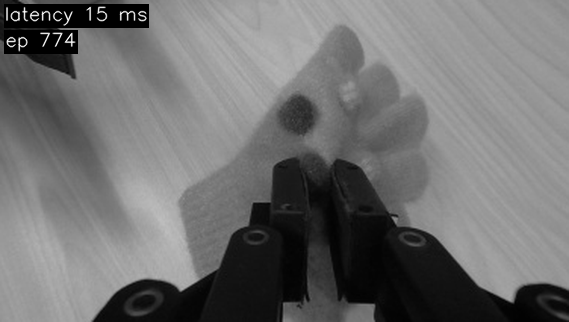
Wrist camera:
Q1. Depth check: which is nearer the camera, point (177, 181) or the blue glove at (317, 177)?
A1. The closer one is the blue glove at (317, 177).

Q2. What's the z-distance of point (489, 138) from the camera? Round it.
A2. Close to 8 inches.

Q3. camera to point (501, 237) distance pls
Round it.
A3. Close to 7 inches.

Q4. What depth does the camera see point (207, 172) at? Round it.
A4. Looks like 8 inches.

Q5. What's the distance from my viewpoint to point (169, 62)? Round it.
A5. Approximately 8 inches.

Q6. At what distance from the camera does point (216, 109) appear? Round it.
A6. 8 inches.

